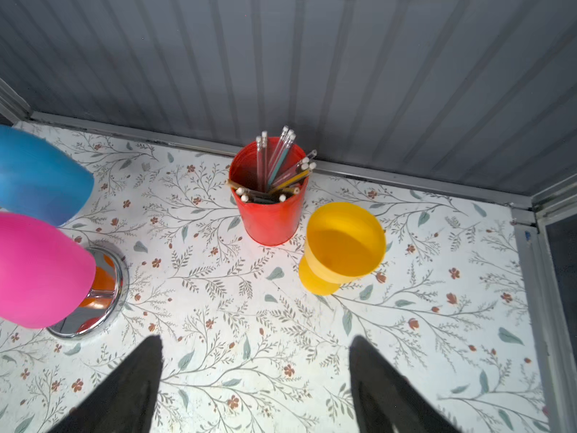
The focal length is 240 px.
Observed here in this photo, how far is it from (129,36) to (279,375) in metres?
0.55

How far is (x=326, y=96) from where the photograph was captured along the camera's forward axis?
0.40m

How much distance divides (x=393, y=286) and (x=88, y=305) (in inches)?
19.71

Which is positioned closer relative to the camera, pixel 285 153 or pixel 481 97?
pixel 285 153

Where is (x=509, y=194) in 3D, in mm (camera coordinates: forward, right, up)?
(521, 411, 40)

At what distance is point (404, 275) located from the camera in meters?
0.43

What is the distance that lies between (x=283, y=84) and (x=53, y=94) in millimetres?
565

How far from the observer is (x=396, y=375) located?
79 mm

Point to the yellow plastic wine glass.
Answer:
[345, 244]

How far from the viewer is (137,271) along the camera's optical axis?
0.41 m

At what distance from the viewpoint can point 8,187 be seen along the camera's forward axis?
197 millimetres

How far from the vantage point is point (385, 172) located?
0.53m

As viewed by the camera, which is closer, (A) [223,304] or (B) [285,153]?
(B) [285,153]

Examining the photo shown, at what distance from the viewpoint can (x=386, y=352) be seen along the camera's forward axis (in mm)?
389

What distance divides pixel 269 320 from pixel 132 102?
505 mm

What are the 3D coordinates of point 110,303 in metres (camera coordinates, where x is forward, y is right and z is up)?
(0.367, -0.296, -0.135)

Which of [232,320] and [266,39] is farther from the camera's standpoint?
[232,320]

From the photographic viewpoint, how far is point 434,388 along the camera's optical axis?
376 millimetres
